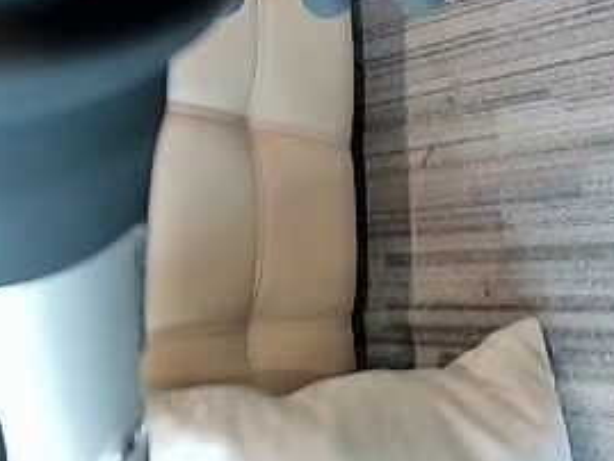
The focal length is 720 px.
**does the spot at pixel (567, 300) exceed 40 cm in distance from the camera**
Yes.

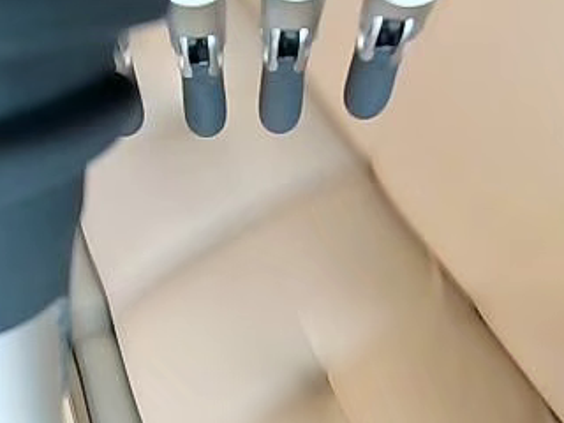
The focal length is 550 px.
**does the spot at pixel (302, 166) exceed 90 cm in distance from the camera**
No.

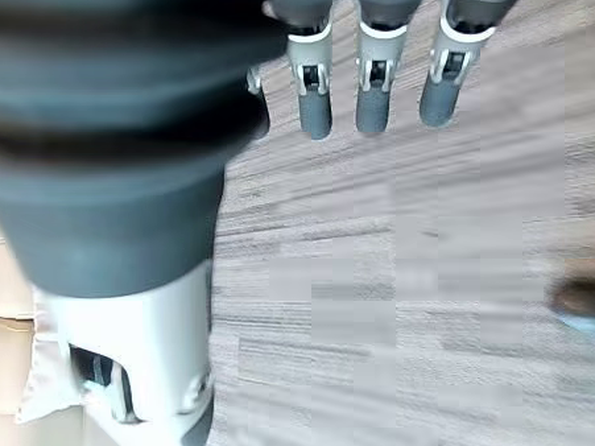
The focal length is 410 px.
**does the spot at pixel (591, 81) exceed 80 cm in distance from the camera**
No.

